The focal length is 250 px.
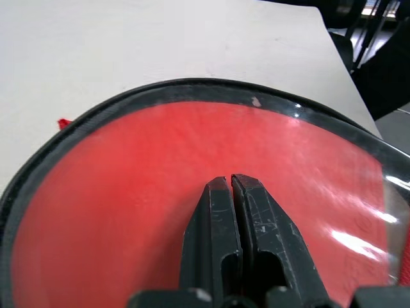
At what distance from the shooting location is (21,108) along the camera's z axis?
0.158 metres

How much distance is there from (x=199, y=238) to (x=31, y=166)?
8.7 centimetres

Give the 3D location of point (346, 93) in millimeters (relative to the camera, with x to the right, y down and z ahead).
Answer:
(124, -54, 215)

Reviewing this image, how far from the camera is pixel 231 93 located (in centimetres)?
15.7

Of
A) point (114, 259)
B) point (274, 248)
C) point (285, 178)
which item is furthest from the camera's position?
point (285, 178)

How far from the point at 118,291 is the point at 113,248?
16mm

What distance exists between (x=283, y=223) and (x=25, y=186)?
0.101m

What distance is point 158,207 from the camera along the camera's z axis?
106 mm

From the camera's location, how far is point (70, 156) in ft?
0.387

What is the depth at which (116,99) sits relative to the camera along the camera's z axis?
0.474 feet

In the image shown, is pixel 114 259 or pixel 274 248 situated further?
pixel 114 259

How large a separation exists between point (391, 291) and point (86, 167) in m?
0.116

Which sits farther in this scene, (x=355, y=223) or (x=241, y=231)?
(x=355, y=223)

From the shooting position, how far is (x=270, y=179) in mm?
125

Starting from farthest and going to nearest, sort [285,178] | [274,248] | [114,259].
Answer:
[285,178], [114,259], [274,248]

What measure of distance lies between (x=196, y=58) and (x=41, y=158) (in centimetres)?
16.3

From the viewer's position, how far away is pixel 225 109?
0.152m

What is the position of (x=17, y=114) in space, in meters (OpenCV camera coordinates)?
(-0.115, -0.026, 0.154)

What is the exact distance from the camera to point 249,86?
6.29 inches

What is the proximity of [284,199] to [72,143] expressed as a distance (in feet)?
0.350

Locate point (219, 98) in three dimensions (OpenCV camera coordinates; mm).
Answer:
(10, -35, 155)

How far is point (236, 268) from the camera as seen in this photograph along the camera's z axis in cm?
6.1

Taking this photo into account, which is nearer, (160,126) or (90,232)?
(90,232)
